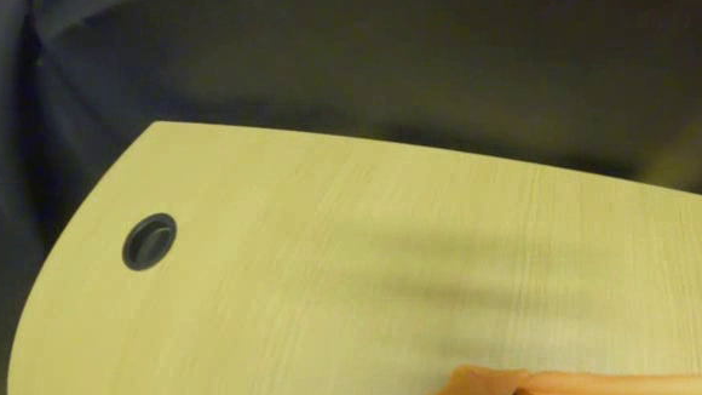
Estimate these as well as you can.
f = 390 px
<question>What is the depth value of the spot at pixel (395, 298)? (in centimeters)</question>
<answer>Roughly 22.6 cm.</answer>
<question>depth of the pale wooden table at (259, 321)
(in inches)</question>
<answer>Roughly 9.3 in.</answer>
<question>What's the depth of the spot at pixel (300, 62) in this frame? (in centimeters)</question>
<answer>Roughly 29.1 cm.</answer>
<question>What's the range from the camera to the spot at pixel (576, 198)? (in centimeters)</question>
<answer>Roughly 24.3 cm.</answer>
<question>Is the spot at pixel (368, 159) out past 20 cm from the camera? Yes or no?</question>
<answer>Yes.</answer>
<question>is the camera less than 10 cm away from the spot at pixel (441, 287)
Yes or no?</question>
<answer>No.</answer>
